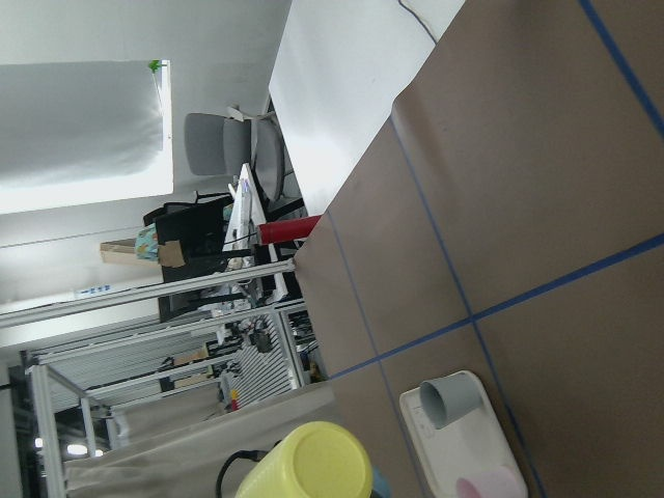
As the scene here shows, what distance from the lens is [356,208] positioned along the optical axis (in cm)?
109.4

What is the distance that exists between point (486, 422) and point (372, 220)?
1.488 ft

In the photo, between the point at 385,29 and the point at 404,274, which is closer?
the point at 404,274

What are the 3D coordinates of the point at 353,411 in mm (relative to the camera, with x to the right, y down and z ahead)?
(56, 461, 1350)

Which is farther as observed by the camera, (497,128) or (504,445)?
(504,445)

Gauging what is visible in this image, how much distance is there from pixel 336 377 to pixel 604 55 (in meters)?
1.124

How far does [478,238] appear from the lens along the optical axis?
732mm

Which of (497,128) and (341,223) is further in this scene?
(341,223)

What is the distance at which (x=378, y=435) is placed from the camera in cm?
122.0

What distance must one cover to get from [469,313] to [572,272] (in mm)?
224

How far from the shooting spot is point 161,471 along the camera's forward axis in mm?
1764

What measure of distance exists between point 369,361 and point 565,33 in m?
0.849

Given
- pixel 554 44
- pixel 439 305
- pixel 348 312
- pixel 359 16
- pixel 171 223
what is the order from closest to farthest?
pixel 554 44
pixel 439 305
pixel 359 16
pixel 348 312
pixel 171 223

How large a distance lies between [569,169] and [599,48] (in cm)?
13.3

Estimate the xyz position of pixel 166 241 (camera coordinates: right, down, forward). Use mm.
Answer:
(-784, -29, 2258)

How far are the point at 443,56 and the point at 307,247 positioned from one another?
80.7cm

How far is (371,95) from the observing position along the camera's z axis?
1140mm

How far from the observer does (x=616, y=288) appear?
1.757 ft

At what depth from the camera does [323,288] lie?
138.7cm

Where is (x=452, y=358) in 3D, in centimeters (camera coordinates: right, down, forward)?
(21.3, 19.8, 85.4)

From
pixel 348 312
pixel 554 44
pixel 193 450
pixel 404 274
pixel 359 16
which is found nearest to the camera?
pixel 554 44

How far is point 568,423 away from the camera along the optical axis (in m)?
0.636

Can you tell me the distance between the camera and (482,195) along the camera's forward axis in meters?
0.707
